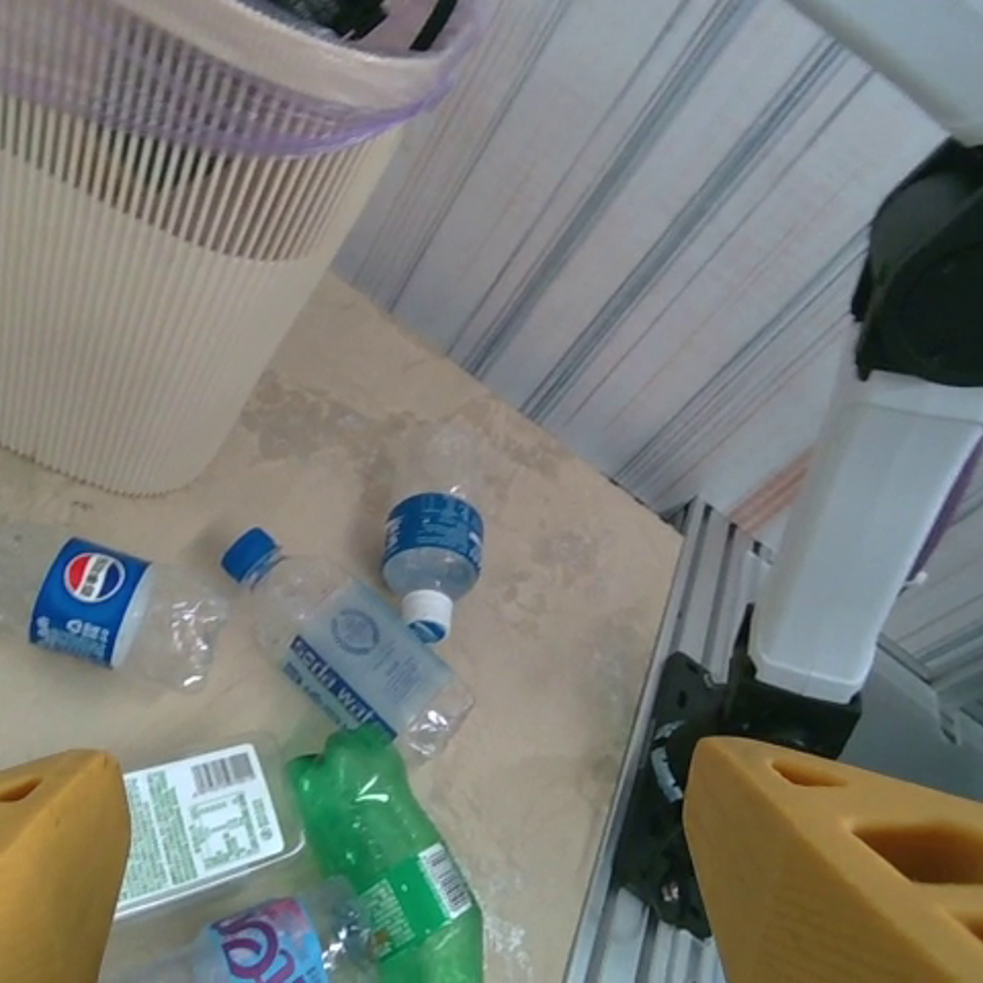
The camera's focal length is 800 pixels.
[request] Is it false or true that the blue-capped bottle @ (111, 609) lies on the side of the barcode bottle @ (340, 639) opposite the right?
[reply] True
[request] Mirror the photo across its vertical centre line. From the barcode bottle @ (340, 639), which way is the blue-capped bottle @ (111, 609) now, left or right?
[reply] Right
